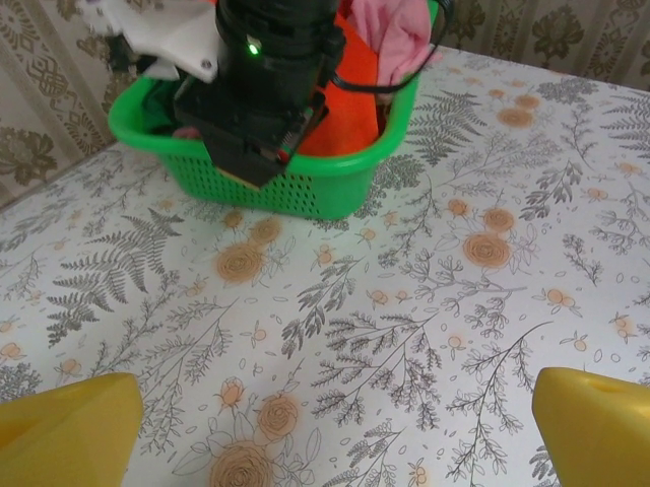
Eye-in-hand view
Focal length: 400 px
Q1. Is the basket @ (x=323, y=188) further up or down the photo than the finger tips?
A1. up

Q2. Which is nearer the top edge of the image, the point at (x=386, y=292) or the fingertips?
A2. the point at (x=386, y=292)

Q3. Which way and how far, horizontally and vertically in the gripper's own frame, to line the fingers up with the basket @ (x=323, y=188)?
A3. 0.7 centimeters left, 2.8 centimeters down

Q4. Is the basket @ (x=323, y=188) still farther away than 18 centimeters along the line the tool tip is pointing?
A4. yes

